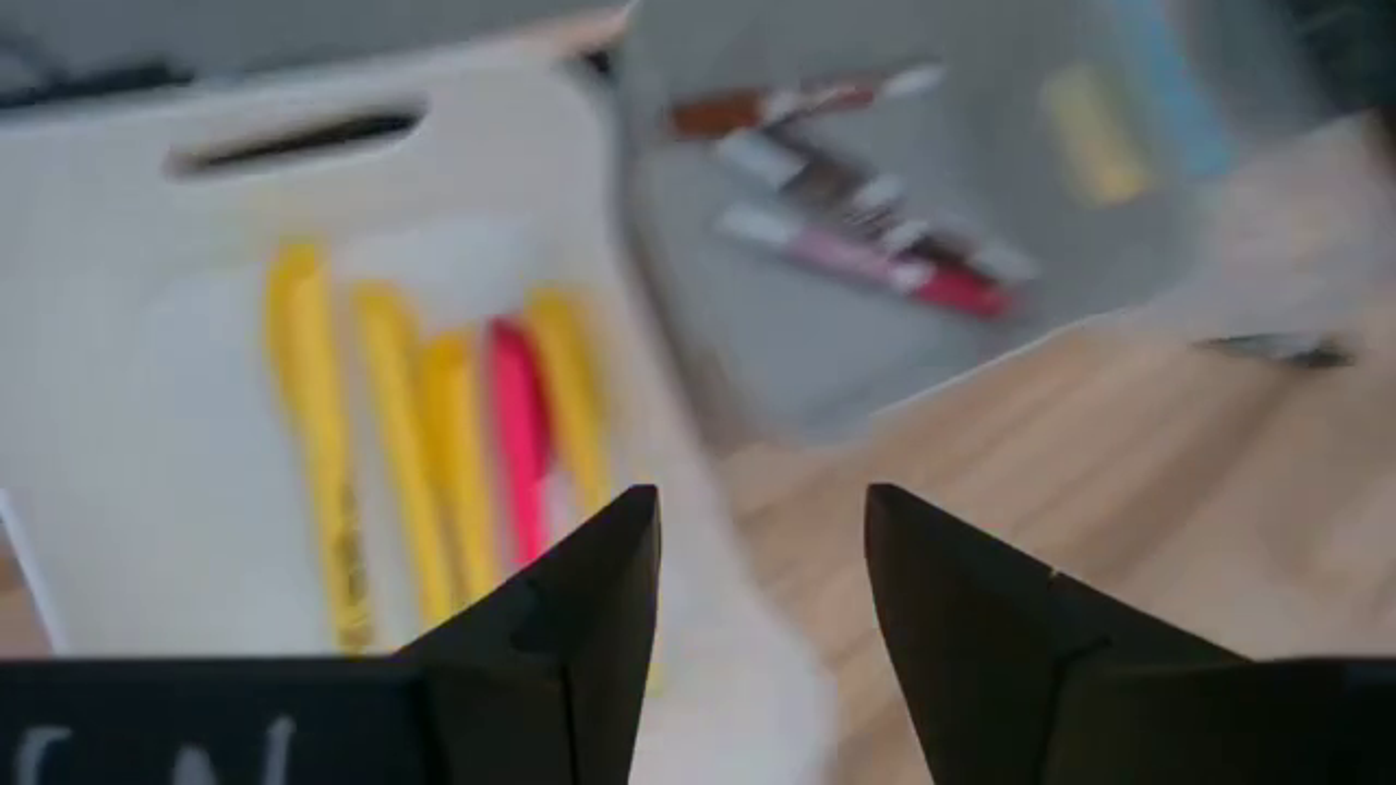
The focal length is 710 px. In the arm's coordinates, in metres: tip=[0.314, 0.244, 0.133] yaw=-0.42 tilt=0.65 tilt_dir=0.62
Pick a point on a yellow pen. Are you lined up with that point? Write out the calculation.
Yellow pen: pixel (459, 437)
Going straight down, the gripper lands at: (588, 536)
Offset right in the image ≈ -0.044 m
Offset up in the image ≈ 0.029 m
Image right, in the arm's axes = (cos(yaw), sin(yaw)) = (cos(-0.42), sin(-0.42)) = (0.913, -0.408)
Image up, in the arm's axes = (-sin(yaw), cos(yaw)) = (0.408, 0.913)
Move = offset right * image right + offset up * image up = -0.044 * (0.913, -0.408) + 0.029 * (0.408, 0.913) = (-0.028, 0.044) m
New position = tip + move = (0.314, 0.244) + (-0.028, 0.044) = (0.286, 0.288) m
Distance to move = sqrt((-0.028)^2 + 0.044^2) = 0.052 m
Lined up (within 0.02 m)? 0.052 >= 0.02, so no
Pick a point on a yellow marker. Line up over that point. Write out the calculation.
Yellow marker: pixel (297, 284)
Going straight down, the gripper lands at: (588, 536)
Offset right in the image ≈ -0.090 m
Offset up in the image ≈ 0.070 m
Image right, in the arm's axes = (cos(yaw), sin(yaw)) = (cos(-0.42), sin(-0.42)) = (0.913, -0.408)
Image up, in the arm's axes = (-sin(yaw), cos(yaw)) = (0.408, 0.913)
Move = offset right * image right + offset up * image up = -0.090 * (0.913, -0.408) + 0.070 * (0.408, 0.913) = (-0.054, 0.101) m
New position = tip + move = (0.314, 0.244) + (-0.054, 0.101) = (0.260, 0.345) m
Distance to move = sqrt((-0.054)^2 + 0.101^2) = 0.115 m
Lined up before the move (within 0.02 m)? 0.115 >= 0.02, so no
